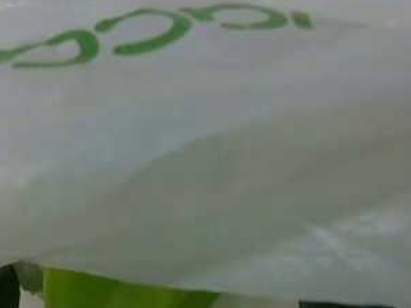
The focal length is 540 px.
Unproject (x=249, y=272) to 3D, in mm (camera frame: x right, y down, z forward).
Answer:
(16, 44, 197)

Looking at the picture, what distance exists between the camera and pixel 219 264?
0.198 m

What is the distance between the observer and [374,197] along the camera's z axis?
0.202 meters

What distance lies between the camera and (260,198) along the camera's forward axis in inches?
7.87

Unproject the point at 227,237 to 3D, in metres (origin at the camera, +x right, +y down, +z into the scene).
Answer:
(0.008, 0.031, 0.199)

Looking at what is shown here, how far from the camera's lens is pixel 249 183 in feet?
0.653

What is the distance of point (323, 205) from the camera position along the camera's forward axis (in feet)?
0.663

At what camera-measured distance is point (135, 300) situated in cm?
18.3

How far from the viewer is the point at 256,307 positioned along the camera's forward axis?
0.183 meters

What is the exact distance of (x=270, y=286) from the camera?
195mm

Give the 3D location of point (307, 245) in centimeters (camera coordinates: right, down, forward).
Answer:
(3.7, 3.4, 20.0)

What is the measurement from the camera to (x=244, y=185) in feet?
0.652
